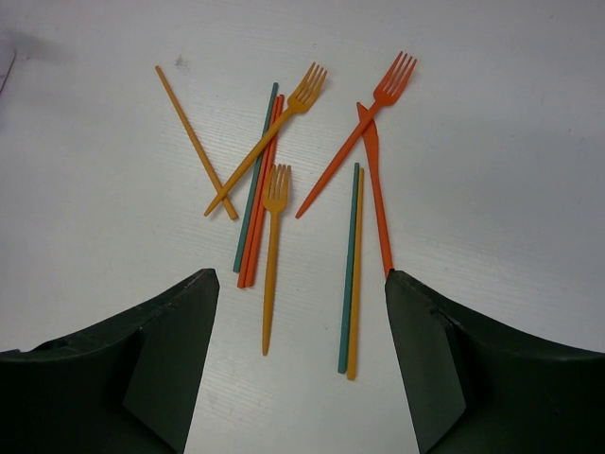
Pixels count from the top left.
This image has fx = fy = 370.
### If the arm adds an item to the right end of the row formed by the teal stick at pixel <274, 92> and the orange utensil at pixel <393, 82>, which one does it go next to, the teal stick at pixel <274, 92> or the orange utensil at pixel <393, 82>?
the orange utensil

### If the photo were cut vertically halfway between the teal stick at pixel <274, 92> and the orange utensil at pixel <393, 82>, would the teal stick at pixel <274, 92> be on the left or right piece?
left

